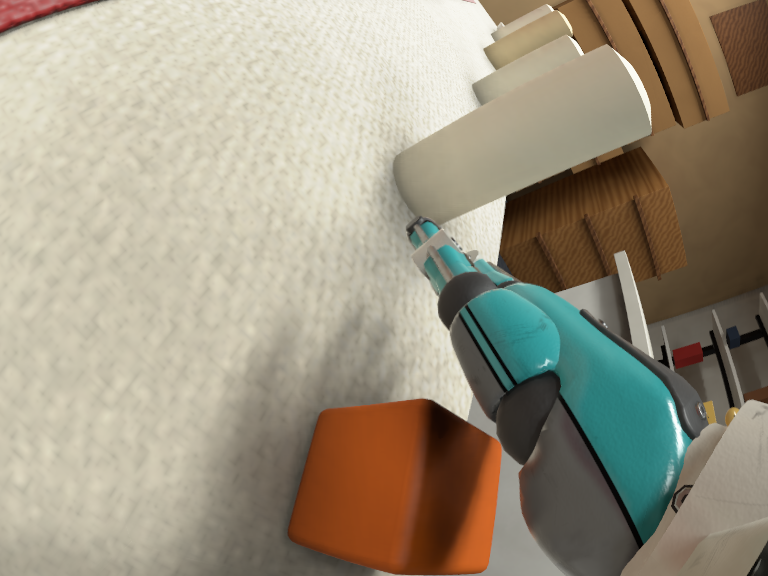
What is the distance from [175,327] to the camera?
0.324ft

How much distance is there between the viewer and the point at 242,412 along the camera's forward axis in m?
0.107

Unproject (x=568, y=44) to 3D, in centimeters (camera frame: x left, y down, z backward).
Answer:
(-23.1, -30.5, -36.1)

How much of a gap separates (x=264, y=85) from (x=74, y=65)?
0.091m

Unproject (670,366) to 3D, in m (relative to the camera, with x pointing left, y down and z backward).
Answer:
(-2.247, 0.616, -2.295)

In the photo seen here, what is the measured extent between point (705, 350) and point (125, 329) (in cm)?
370.1

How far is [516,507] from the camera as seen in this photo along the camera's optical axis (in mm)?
1052

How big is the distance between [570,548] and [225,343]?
4.17 inches

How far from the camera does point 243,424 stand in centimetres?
10.6

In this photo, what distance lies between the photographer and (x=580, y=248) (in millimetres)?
2253

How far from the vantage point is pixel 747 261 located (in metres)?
2.400

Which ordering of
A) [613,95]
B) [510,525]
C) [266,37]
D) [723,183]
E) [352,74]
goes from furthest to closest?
[723,183]
[510,525]
[352,74]
[266,37]
[613,95]

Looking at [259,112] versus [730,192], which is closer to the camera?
[259,112]

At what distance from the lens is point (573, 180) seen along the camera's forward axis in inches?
99.25

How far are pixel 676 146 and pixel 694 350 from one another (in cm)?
160.8

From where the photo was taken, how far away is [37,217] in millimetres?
71

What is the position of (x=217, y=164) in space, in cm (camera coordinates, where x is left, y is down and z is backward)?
(6.2, -4.6, -12.5)

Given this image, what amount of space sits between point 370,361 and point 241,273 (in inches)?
2.61

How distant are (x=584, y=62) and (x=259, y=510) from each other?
23.2cm

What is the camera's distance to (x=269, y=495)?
0.103 m

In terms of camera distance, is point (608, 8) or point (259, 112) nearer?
point (259, 112)

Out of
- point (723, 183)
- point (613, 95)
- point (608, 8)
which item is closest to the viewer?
point (613, 95)

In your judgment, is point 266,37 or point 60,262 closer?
point 60,262
